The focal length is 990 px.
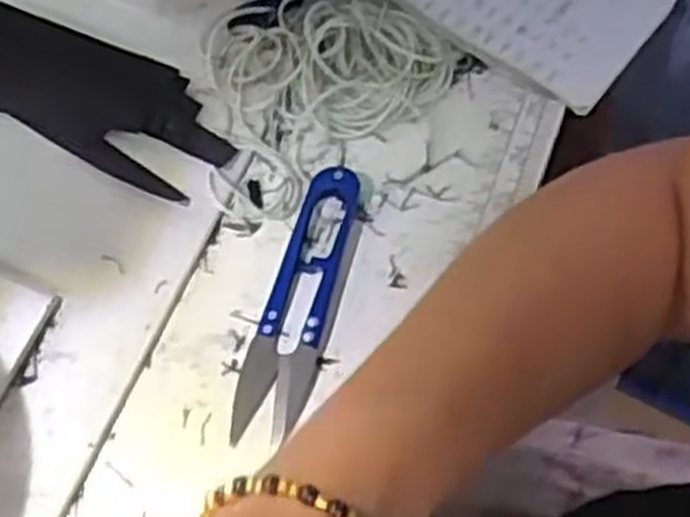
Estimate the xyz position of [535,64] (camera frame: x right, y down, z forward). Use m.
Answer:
(0.083, -0.086, 0.439)

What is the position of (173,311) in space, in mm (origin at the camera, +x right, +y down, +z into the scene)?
(-67, 20, 380)

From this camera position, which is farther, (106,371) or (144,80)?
(144,80)

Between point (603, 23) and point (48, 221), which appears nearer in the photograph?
point (48, 221)

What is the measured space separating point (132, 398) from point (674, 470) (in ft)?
1.100

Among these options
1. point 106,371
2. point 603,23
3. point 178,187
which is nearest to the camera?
point 106,371

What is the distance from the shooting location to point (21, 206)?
386 mm

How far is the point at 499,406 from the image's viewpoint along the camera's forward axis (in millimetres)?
296

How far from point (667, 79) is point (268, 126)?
0.401 metres

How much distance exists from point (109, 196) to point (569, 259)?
0.597ft

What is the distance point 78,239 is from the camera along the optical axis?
0.384 m

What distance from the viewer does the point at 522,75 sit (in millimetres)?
436

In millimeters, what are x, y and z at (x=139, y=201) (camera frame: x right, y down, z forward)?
(-83, -23, 393)

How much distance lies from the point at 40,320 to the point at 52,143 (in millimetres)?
82

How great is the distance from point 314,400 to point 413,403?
9.9cm

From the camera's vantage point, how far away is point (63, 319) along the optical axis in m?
0.371

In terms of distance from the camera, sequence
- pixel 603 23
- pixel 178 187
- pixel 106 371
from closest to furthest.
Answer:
pixel 106 371
pixel 178 187
pixel 603 23

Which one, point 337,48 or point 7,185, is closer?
point 7,185

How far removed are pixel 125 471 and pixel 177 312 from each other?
0.206ft

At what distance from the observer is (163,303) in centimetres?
38.1

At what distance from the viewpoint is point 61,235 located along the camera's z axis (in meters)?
0.384

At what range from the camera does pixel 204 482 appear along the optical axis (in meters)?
0.354

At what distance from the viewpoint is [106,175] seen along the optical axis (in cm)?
39.5
